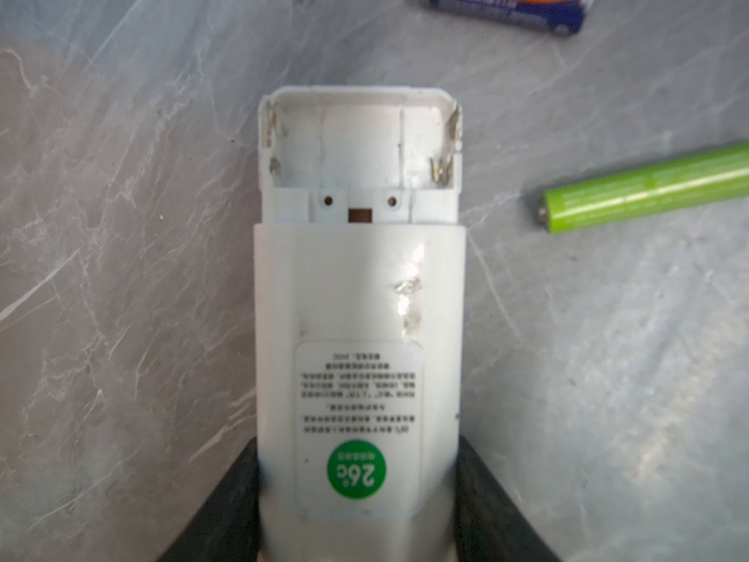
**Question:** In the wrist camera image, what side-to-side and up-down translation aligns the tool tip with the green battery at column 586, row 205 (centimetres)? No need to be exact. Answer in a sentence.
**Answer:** Depth aside, aligning with the green battery needs a move of 5 cm right and 7 cm up.

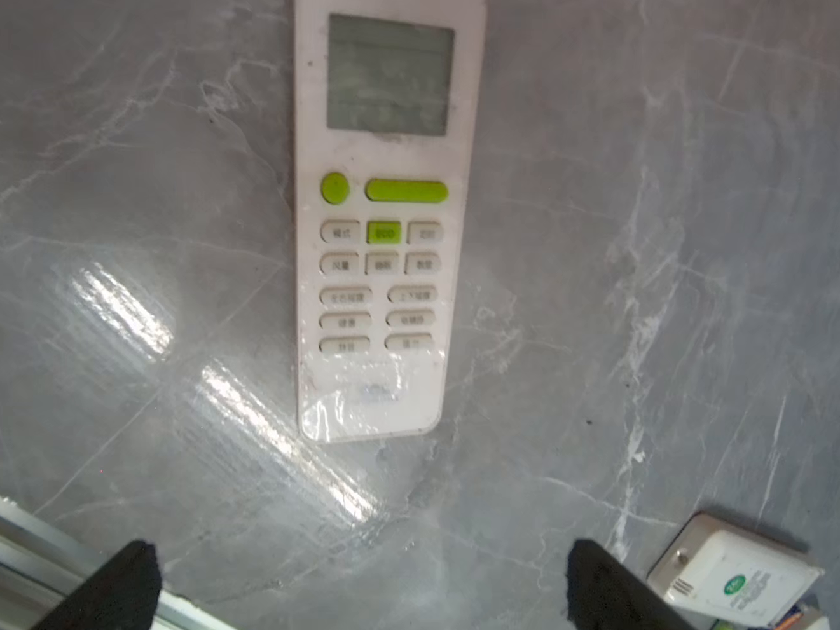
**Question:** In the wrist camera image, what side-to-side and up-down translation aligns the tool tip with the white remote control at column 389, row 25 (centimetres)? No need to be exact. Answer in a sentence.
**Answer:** Depth aside, aligning with the white remote control needs a move of 1 cm right and 10 cm up.

